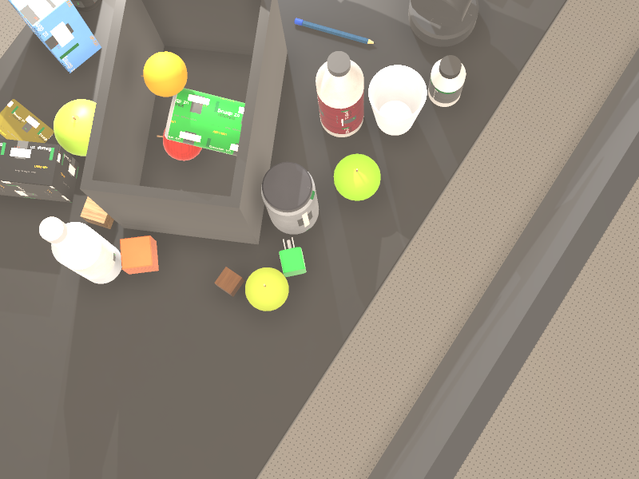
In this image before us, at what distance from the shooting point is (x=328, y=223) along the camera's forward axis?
1372 millimetres

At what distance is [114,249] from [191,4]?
0.357m

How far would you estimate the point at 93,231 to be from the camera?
1245mm

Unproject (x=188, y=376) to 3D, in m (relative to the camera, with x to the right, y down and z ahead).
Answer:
(-0.185, 0.193, 1.335)

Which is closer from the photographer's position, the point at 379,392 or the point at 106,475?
the point at 106,475

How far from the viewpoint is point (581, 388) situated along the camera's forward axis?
218.3 centimetres

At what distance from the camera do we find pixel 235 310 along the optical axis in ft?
4.433

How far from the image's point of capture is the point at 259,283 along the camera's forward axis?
1.301m

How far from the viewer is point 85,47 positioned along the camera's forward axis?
1.411 meters

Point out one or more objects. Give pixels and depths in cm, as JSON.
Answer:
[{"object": "pencil", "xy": [333, 31], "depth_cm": 142.4}, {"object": "block", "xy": [139, 255], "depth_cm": 132.9}]

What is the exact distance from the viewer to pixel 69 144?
4.432 feet

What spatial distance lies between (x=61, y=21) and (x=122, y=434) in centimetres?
58.1

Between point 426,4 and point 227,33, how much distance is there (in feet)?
0.943

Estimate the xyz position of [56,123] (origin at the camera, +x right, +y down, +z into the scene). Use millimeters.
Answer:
(-376, -166, 1353)

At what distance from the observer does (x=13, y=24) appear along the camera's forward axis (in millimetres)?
2434

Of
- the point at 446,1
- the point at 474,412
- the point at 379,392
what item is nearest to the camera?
the point at 474,412

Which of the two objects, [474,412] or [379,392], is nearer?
[474,412]

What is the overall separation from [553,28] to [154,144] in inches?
52.38
